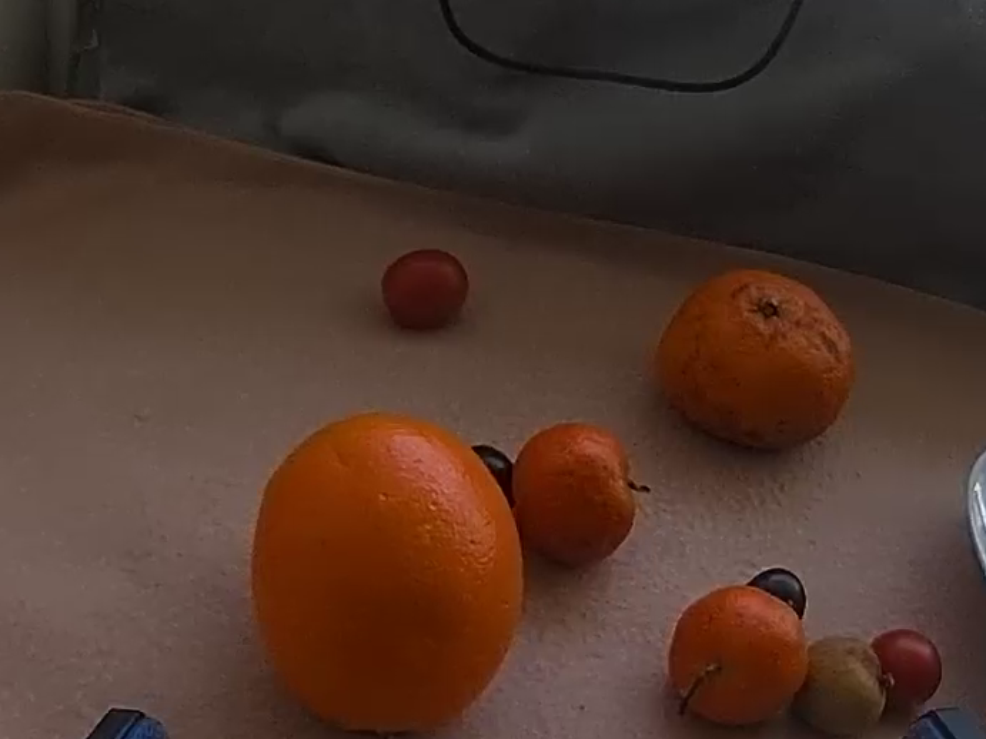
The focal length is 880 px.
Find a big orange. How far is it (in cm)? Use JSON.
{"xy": [383, 535], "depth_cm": 18.1}
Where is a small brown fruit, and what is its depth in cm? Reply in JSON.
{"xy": [842, 696], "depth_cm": 22.0}
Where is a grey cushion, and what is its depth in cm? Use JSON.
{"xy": [946, 130], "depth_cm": 36.0}
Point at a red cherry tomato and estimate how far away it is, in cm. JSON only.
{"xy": [423, 290], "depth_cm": 32.6}
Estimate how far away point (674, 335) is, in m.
0.316
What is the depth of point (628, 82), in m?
0.329
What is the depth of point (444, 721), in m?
0.201
